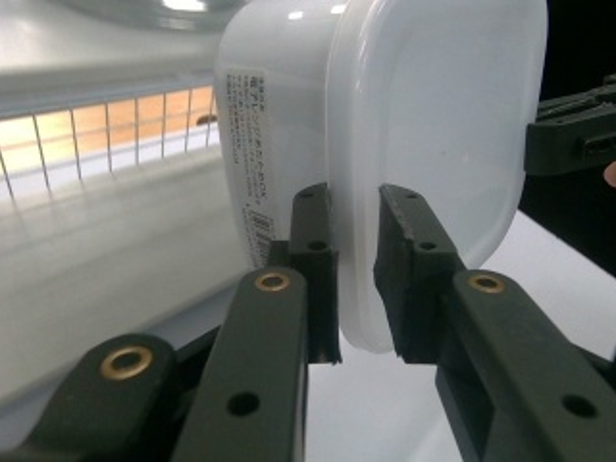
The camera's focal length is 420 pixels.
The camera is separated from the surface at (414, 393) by 13 inches.
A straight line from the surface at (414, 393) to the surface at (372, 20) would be 12 inches long.
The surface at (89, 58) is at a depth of 6 inches.
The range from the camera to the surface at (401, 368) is 13 inches.
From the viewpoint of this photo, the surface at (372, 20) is 4 inches away.
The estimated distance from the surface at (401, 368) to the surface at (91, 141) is 14 inches.
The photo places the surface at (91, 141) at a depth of 16 inches.
